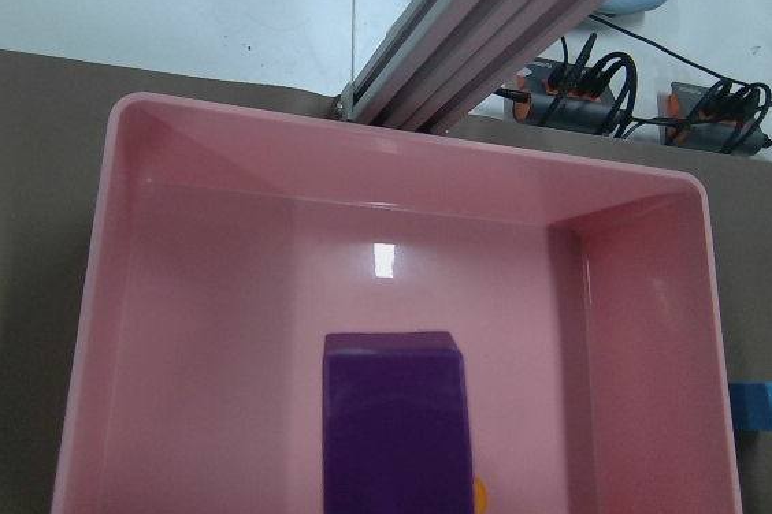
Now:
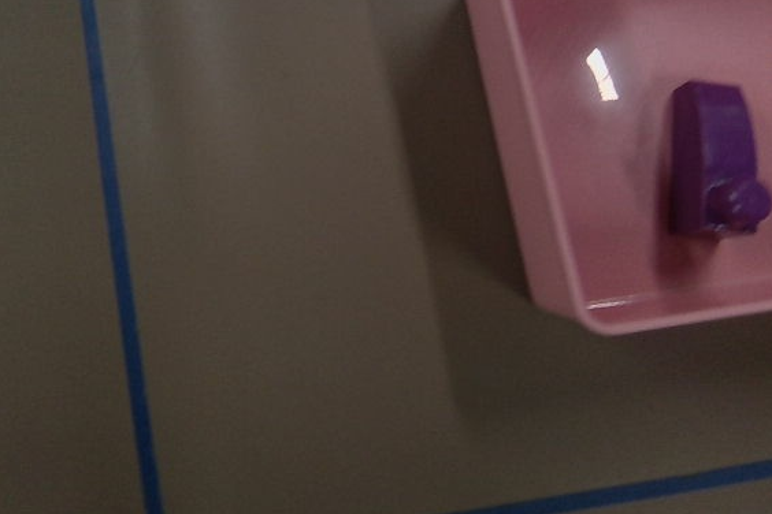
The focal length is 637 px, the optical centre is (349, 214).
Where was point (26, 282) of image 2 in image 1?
out of view
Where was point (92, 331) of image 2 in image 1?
out of view
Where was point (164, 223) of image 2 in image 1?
out of view
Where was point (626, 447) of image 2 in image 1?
out of view
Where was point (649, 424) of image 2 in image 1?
out of view
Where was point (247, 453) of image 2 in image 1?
out of view
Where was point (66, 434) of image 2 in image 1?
out of view
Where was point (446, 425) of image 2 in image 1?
out of view
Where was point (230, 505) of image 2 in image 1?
out of view
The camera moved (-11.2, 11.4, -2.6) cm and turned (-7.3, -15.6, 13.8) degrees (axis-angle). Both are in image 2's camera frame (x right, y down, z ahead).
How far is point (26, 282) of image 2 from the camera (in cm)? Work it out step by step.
Same point in image 1: out of view, so can't triangulate
Estimated depth ≈ 38.5 cm
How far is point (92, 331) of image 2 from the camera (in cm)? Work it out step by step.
Same point in image 1: out of view, so can't triangulate
Estimated depth ≈ 38.1 cm
